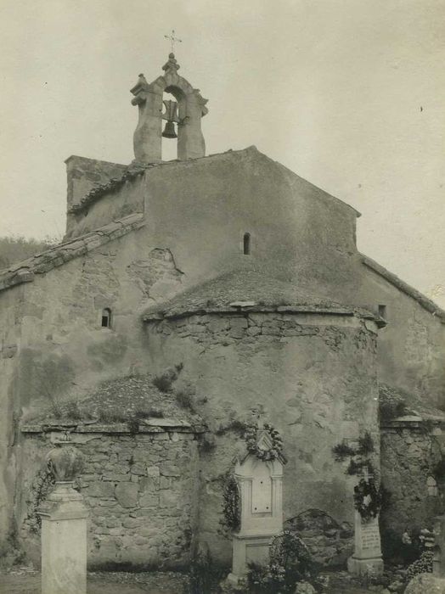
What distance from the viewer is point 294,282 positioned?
1514cm

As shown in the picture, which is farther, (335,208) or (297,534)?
(335,208)

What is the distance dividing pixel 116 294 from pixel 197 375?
2.15 m

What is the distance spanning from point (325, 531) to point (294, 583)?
2.04m

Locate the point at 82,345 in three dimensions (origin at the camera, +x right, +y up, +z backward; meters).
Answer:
(-2.43, -0.85, -12.78)

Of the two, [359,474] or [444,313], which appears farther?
[444,313]

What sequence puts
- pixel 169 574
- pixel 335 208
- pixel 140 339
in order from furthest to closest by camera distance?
pixel 335 208
pixel 140 339
pixel 169 574

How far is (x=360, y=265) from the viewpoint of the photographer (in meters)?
16.3

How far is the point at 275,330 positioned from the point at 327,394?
1.36 meters

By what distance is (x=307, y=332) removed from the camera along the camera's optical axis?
12375mm

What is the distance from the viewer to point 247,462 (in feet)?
35.5

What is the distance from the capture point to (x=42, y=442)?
11.6 m

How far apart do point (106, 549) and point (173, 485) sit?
141cm

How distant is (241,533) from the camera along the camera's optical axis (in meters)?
10.5

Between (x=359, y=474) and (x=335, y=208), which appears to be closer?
(x=359, y=474)

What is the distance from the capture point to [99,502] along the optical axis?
36.6ft

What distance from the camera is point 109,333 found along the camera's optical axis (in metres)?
13.1

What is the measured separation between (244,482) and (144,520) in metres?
1.80

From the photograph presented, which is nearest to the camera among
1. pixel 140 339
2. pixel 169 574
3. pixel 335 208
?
pixel 169 574

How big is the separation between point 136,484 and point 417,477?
5650 millimetres

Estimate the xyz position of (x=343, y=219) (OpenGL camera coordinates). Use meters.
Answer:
(2.68, 1.72, -16.28)

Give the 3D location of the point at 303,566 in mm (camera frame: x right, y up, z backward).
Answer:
(1130, -3756, -10250)

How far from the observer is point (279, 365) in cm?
1220
